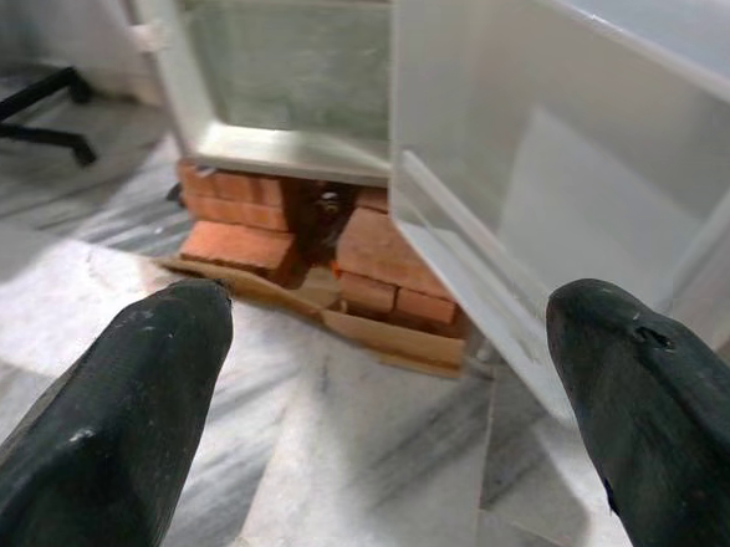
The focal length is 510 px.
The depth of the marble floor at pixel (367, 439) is 78.2 cm.
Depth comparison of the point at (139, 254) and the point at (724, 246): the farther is the point at (139, 254).
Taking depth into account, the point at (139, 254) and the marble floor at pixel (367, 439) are 60.6 cm apart.
